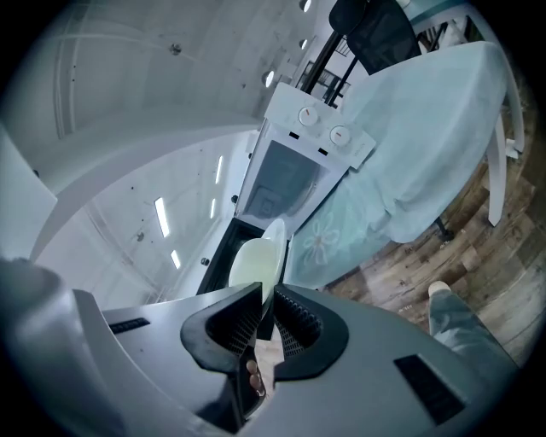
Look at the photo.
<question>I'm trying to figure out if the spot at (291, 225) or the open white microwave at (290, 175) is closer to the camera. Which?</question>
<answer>the open white microwave at (290, 175)</answer>
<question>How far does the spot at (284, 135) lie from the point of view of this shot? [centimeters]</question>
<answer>Somewhere near 27.8 cm.</answer>
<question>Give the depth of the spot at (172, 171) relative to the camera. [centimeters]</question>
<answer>I'd estimate 287.2 cm.</answer>
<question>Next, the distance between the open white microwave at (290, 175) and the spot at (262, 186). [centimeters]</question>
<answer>roughly 9.3 cm</answer>
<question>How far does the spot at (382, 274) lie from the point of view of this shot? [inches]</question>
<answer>It's 26.7 in away.</answer>
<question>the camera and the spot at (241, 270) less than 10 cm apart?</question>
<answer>no</answer>
